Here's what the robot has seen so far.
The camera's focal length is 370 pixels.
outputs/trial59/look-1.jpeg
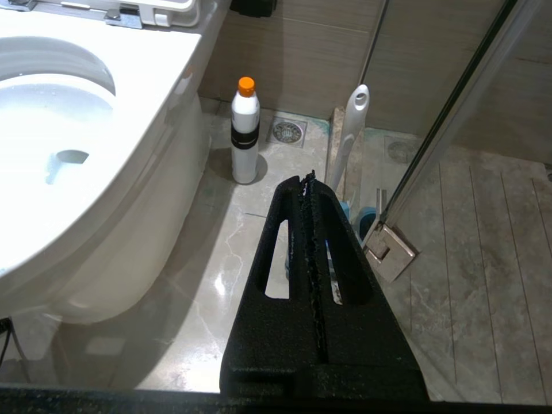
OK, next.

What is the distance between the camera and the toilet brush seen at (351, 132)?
49.0 cm

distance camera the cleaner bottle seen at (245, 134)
78.7 cm

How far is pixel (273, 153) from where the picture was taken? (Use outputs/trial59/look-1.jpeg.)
97.9 cm

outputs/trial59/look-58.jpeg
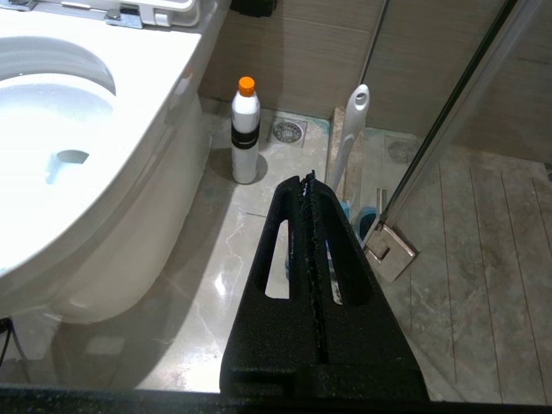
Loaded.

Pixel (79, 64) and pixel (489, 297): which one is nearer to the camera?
pixel (79, 64)

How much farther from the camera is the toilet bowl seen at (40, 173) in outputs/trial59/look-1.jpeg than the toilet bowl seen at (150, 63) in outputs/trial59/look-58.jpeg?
9.3 cm

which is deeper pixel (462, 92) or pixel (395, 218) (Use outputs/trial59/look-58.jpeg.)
pixel (395, 218)

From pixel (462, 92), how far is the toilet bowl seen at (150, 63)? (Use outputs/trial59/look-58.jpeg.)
39.8 cm

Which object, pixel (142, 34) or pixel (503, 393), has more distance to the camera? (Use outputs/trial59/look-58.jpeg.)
pixel (503, 393)

